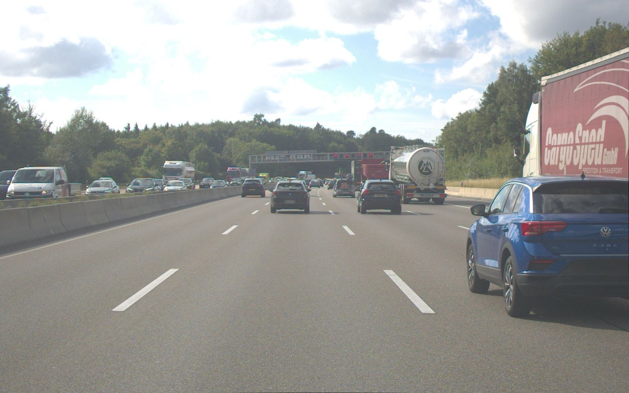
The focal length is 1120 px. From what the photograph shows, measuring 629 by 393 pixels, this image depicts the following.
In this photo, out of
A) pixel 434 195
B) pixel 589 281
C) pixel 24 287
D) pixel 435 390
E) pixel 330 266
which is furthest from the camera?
pixel 434 195

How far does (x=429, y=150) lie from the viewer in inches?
2624

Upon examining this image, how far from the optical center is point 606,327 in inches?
453

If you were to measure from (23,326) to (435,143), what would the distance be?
57.1 m

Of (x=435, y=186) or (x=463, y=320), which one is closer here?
(x=463, y=320)

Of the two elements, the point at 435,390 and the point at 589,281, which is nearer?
the point at 435,390

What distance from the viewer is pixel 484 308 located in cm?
1318

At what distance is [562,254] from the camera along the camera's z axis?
34.3 feet

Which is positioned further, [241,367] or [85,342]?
[85,342]

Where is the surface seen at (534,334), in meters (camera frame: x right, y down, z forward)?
(2.16, 1.38, 10.92)

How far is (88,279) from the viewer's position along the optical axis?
16.6 metres

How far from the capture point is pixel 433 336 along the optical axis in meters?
10.6

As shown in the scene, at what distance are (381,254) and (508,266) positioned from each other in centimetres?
915

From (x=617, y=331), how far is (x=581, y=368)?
88.6 inches

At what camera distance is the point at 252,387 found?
8.17 meters

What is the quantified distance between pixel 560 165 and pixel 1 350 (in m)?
20.1

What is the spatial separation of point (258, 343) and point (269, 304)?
3131mm

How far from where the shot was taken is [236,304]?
1349 cm

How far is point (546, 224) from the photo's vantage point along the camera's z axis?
1049 centimetres

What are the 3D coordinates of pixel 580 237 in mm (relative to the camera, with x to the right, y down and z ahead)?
(2487, 417, 10414)

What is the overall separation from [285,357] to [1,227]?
15.6 metres

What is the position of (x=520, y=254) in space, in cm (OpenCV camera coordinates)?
(224, 67, 1206)

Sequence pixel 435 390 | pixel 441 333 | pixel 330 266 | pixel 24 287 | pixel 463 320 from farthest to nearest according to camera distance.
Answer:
1. pixel 330 266
2. pixel 24 287
3. pixel 463 320
4. pixel 441 333
5. pixel 435 390
